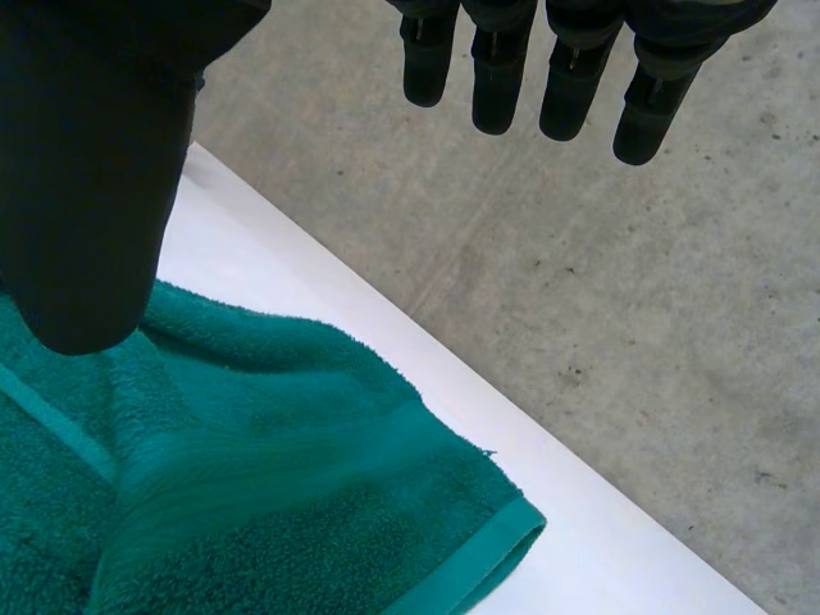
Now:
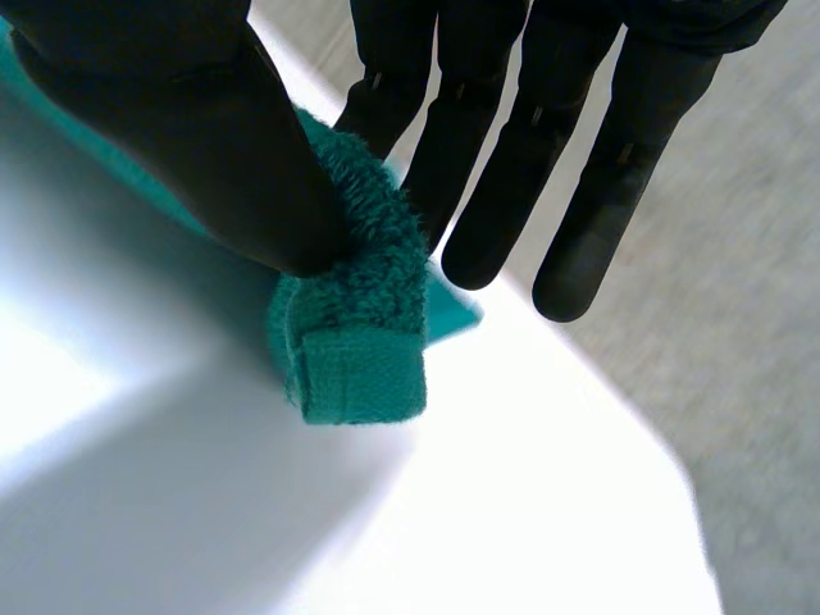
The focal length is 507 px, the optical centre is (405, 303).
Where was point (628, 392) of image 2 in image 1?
out of view
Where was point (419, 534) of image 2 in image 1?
out of view
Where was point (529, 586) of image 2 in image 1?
out of view
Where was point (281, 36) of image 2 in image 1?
[372, 292]
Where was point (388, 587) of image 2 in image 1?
out of view
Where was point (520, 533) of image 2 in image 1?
out of view
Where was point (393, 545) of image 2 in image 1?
out of view
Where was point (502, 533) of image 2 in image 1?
out of view
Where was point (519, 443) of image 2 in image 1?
out of view
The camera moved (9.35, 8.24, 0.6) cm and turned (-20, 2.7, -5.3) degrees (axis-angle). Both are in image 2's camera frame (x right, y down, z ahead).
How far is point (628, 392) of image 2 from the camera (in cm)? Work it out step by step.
In image 1: out of view, so can't triangulate
Depth ≈ 60.1 cm
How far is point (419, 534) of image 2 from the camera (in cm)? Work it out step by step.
In image 1: out of view, so can't triangulate
Depth ≈ 23.8 cm
